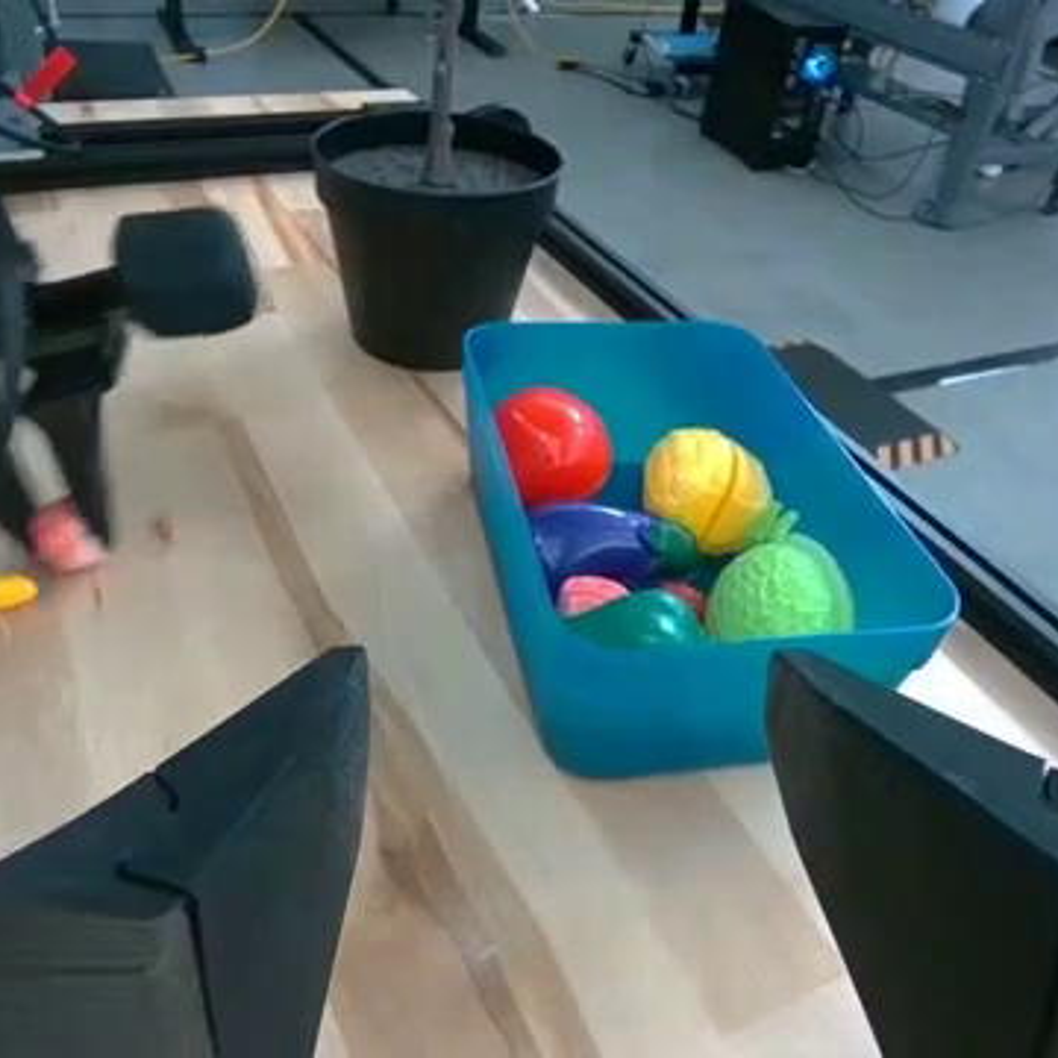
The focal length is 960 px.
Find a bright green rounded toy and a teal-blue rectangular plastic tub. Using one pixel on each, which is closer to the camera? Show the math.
Bright green rounded toy: at (780, 592), depth ≈ 31.1 cm
Teal-blue rectangular plastic tub: at (642, 709), depth ≈ 27.7 cm
Compare the depths: 27.7 < 31.1
Closer: teal-blue rectangular plastic tub
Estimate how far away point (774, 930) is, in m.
0.27
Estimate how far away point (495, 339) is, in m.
0.39
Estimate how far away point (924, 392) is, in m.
2.21
